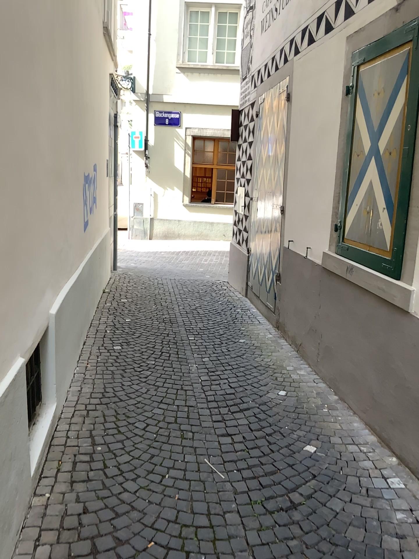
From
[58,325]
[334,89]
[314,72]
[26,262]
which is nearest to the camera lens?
[26,262]

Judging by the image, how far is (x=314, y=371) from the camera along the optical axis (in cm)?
411

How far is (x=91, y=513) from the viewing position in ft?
7.25

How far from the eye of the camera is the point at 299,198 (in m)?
4.46

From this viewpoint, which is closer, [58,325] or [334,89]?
[58,325]

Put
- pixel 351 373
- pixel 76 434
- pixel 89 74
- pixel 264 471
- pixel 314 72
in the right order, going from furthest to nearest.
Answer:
pixel 89 74 > pixel 314 72 > pixel 351 373 > pixel 76 434 > pixel 264 471

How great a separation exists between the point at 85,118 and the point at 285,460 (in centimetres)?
352

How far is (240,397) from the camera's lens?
360 centimetres

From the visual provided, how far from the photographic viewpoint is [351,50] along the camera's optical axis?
3422 millimetres

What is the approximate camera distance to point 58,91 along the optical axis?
3006mm

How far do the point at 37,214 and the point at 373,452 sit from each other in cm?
242

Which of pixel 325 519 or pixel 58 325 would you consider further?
pixel 58 325

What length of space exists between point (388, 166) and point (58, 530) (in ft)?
8.96

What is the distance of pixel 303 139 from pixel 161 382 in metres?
2.57

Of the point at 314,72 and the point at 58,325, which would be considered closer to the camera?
the point at 58,325

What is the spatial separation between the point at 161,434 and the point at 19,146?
1932mm

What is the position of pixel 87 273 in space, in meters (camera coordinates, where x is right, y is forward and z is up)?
(-1.24, 4.75, 0.00)

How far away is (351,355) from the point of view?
343 centimetres

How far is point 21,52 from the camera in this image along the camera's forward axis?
2.08 metres

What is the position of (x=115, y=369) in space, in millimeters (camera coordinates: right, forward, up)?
(-791, 3945, -813)

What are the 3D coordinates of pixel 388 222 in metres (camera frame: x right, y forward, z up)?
(1.16, 2.98, 0.33)

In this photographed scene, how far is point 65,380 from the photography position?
3357 millimetres

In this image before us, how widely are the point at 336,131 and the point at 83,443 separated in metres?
2.95
